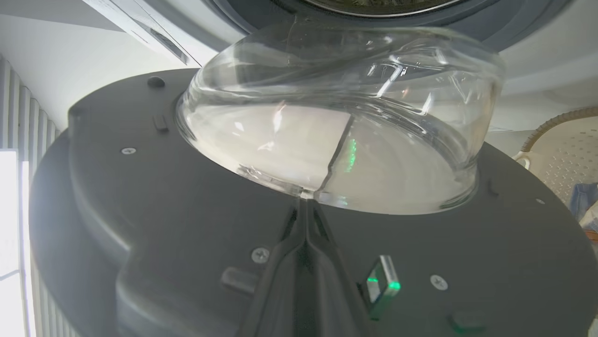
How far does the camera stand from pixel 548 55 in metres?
0.200

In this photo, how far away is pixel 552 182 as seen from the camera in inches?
13.29

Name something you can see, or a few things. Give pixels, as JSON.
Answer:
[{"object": "glass bowl", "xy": [337, 121]}]

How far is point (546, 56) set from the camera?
0.202 m
